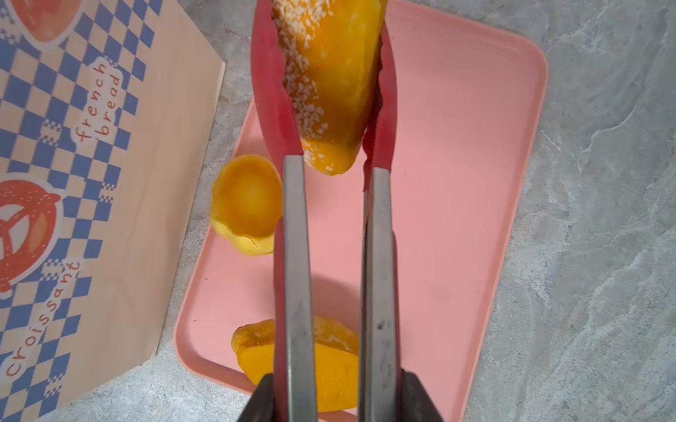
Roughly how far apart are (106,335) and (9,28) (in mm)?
188

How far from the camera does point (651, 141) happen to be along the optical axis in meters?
0.329

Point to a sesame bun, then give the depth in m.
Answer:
[343,35], 0.103 m

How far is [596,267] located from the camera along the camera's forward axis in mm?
320

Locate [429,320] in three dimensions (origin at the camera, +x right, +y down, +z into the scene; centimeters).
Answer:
(8.4, 9.5, 31.4)

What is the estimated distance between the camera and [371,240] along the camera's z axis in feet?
0.293

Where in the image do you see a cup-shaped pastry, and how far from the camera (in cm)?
(245, 200), 27.8 cm

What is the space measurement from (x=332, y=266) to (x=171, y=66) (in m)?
0.208

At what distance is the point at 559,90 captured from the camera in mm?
335

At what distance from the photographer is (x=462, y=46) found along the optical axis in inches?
13.19

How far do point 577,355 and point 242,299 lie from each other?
1.035 ft

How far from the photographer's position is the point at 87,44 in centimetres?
18.6

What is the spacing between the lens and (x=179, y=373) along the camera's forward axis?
0.318 meters

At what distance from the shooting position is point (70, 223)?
0.643ft

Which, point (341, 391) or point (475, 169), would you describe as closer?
point (341, 391)

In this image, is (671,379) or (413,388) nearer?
(413,388)

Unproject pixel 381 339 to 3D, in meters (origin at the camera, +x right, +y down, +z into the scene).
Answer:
(0.010, 0.029, 0.081)

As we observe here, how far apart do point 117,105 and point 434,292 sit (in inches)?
11.27
